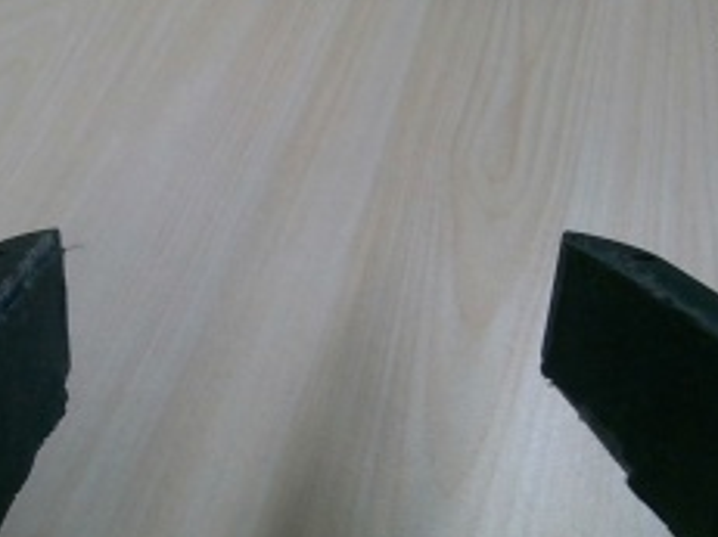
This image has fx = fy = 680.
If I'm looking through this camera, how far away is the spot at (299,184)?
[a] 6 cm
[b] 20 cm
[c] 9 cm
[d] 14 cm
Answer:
b
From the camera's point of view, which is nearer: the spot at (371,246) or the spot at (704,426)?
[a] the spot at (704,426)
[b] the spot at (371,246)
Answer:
a
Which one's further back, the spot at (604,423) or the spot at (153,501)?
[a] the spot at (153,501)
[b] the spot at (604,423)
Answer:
a
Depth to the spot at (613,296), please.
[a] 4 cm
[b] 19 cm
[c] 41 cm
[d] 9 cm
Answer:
d
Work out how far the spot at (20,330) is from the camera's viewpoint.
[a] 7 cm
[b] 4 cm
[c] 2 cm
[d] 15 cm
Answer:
a
